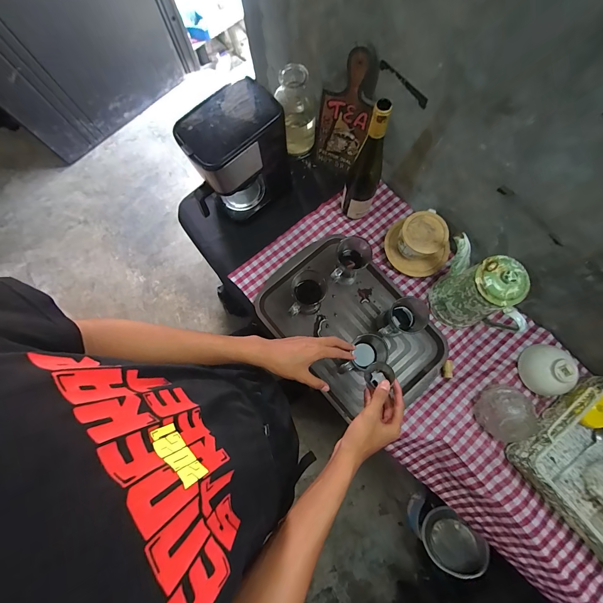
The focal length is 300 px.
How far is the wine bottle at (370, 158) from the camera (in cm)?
63.5
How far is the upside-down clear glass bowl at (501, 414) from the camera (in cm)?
61.5
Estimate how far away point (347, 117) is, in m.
0.688
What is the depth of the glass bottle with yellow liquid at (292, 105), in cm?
75.2
